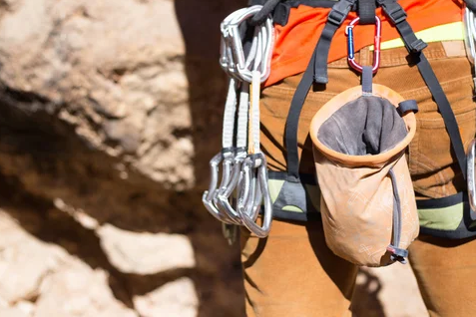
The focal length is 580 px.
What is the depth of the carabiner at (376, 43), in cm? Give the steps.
Edges: (359, 17), (359, 73)
Real size ≈ 9.9 cm
Apparent size = 73 − 17 = 56 px
Depth = focal length × real size / apparent size = 580 × 9.9 / 56 = 102.5 cm
